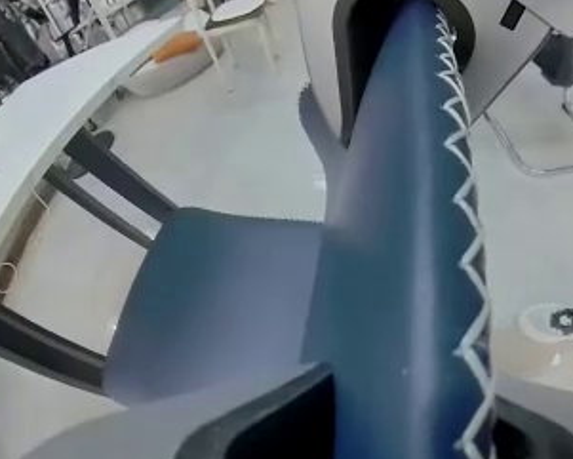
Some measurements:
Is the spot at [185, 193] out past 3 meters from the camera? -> No.
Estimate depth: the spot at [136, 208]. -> About 1.44 meters.
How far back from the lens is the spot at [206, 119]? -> About 1.67 meters.
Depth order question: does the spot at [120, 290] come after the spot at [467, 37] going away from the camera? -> Yes.
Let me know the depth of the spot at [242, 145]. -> About 1.42 meters.
